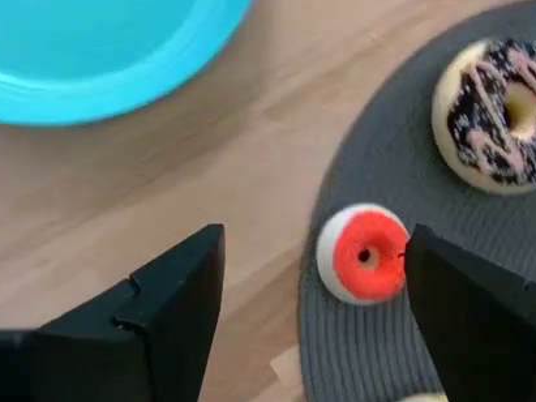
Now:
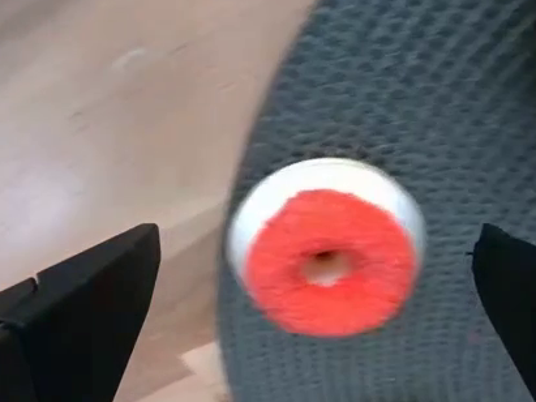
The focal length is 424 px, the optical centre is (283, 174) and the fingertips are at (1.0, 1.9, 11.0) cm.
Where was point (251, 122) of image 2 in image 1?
[316, 196]
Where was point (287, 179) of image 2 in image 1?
[345, 212]
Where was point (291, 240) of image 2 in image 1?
[353, 239]
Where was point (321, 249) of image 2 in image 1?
[368, 242]
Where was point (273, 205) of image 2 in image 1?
[343, 222]
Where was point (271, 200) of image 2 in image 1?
[341, 221]
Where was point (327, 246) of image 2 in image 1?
[368, 243]
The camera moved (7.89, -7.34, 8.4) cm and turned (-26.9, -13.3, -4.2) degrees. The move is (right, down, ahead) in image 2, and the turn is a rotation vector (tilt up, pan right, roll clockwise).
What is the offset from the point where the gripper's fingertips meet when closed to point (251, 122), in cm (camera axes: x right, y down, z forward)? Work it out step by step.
In image 1: (316, 196)
Lens distortion: small
With the camera's turn undone = (316, 196) rotated by (26.9, 13.3, 4.2) degrees = (435, -12)
Parallax in x = 435 - 251 = 184 px
Pixels from centre = 435 - 283 = 152 px
Depth = (focal length × move right - pixels from centre × move ahead) / parallax = (424 × 7.89 - 152 × 8.4) / 184 = (3345.36 - 1276.8) / 184 = 2068.56 / 184 = 11.2 cm
Right of the camera = (x - centre x) × depth / focal length = (251 - 283) × 11.2 / 424 = -0.8 cm
Down from the camera = (y - centre y) × depth / focal length = (122 - 174) × 11.2 / 424 = -1.4 cm
Offset = (right, down, depth) - fingertips = (-0.8, -1.4, 11.2) - (1.0, 1.9, 11.0) = (-1.8, -3.3, 0.2) cm
Would the fingertips close on that exact spot? no
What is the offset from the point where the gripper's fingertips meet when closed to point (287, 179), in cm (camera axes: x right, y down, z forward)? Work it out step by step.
In image 1: (345, 212)
Lens distortion: small
With the camera's turn undone = (345, 212) rotated by (26.9, 13.3, 4.2) degrees = (466, 9)
Parallax in x = 466 - 287 = 179 px
Pixels from centre = 466 - 283 = 183 px
Depth = (focal length × move right - pixels from centre × move ahead) / parallax = (424 × 7.89 - 183 × 8.4) / 179 = (3345.36 - 1537.2) / 179 = 1808.16 / 179 = 10.1 cm
Right of the camera = (x - centre x) × depth / focal length = (287 - 283) × 10.1 / 424 = 0.1 cm
Down from the camera = (y - centre y) × depth / focal length = (179 - 174) × 10.1 / 424 = 0.1 cm
Offset = (right, down, depth) - fingertips = (0.1, 0.1, 10.1) - (1.0, 1.9, 11.0) = (-0.9, -1.8, -0.9) cm
Would the fingertips close on that exact spot? no
